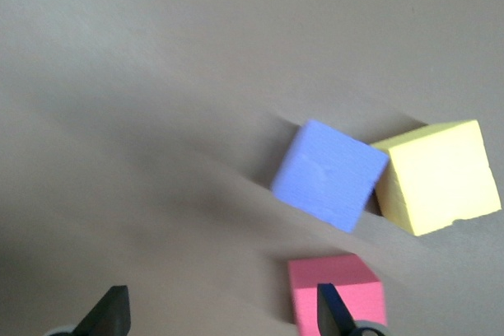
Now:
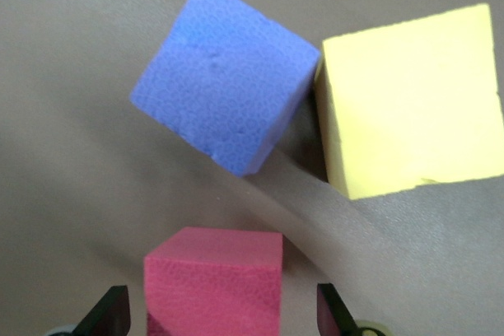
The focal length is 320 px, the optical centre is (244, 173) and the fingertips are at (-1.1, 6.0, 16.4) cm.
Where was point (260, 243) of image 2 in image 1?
[354, 266]
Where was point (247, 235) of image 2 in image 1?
[337, 260]
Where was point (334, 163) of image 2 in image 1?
[397, 213]
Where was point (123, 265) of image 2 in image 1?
[246, 294]
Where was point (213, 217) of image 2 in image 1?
[301, 248]
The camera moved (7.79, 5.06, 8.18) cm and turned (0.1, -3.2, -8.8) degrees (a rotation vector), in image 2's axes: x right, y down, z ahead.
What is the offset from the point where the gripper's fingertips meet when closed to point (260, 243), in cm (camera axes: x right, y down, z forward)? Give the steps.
Match in image 1: (354, 266)
Lens distortion: small
Without the rotation = (354, 266) rotated by (-0.1, 3.2, 8.8) degrees = (358, 286)
Disparity in x = 358 − 260 = 98 px
Pixels from centre = 358 − 244 = 114 px
Depth = (focal length × move right − pixels from centre × move ahead) / disparity = (320 × 7.79 − 114 × 8.18) / 98 = (2492.8 − 932.52) / 98 = 1560.28 / 98 = 15.9 cm
Right of the camera = (x − centre x) × depth / focal length = (260 − 244) × 15.9 / 320 = 0.8 cm
Down from the camera = (y − centre y) × depth / focal length = (243 − 173) × 15.9 / 320 = 3.5 cm
From the fingertips = (right, down, depth) − fingertips = (0.8, 3.5, 15.9) − (-1.1, 6.0, 16.4) = (1.9, -2.5, -0.5) cm
If I closed now, would that point be between the fingertips? no
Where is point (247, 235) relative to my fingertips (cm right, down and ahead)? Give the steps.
Match in image 1: (337, 260)
Lens distortion: small
Without the rotation = (337, 260) rotated by (-0.1, 3.2, 8.8) degrees = (342, 277)
Disparity in x = 342 − 247 = 95 px
Pixels from centre = 342 − 244 = 98 px
Depth = (focal length × move right − pixels from centre × move ahead) / disparity = (320 × 7.79 − 98 × 8.18) / 95 = (2492.8 − 801.64) / 95 = 1691.16 / 95 = 17.8 cm
Right of the camera = (x − centre x) × depth / focal length = (247 − 244) × 17.8 / 320 = 0.2 cm
Down from the camera = (y − centre y) × depth / focal length = (235 − 173) × 17.8 / 320 = 3.4 cm
From the fingertips = (right, down, depth) − fingertips = (0.2, 3.4, 17.8) − (-1.1, 6.0, 16.4) = (1.3, -2.6, 1.4) cm
If I closed now, would that point be between the fingertips? no
